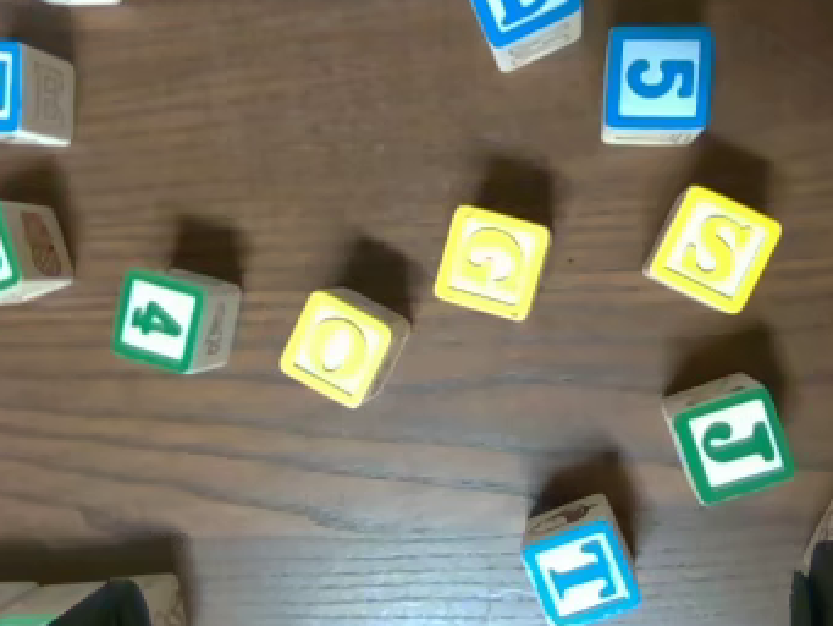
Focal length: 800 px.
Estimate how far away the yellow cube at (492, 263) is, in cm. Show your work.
True size ≈ 2.9 cm
Opposite edges: (480, 308), (505, 216)
Apparent size = sqrt((505 - 480)^2 + (308 - 216)^2) = 95 px
Depth = focal length * true size / apparent size = 800 * 2.9 / 95 = 24.4 cm
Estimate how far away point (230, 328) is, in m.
0.29
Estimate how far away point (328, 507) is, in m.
0.29
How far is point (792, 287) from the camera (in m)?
0.26
